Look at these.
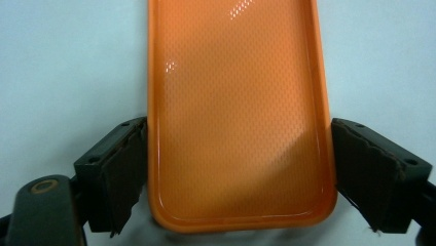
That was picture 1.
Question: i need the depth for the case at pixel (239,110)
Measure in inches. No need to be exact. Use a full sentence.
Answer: The case at pixel (239,110) lies at roughly 4 in from the camera.

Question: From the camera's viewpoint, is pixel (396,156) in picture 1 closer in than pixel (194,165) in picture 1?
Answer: yep

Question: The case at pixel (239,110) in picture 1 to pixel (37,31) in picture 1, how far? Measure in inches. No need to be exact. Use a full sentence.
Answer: The distance from the case at pixel (239,110) in picture 1 to pixel (37,31) in picture 1 is 4 in.

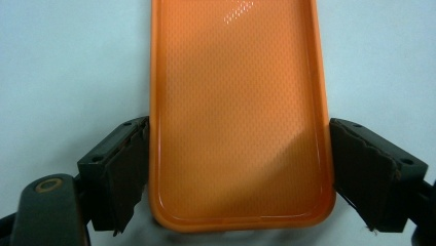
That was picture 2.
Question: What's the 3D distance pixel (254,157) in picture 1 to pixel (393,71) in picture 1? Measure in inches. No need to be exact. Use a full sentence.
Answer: Going straight from pixel (254,157) in picture 1 to pixel (393,71) in picture 1 covers 3 in.

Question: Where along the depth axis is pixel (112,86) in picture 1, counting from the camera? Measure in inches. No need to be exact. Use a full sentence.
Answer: The depth of pixel (112,86) in picture 1 is 4 in.

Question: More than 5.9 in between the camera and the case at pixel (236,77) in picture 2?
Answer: nope

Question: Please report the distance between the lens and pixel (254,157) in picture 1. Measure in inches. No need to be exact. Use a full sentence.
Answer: Looking through the camera, pixel (254,157) in picture 1 is about 3 in away.

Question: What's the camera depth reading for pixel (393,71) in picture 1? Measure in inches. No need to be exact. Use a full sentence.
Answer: Pixel (393,71) in picture 1 appears at a camera distance of 4 in.

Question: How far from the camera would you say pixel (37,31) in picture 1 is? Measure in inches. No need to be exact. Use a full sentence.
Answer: Pixel (37,31) in picture 1 lies at roughly 4 in from the camera.

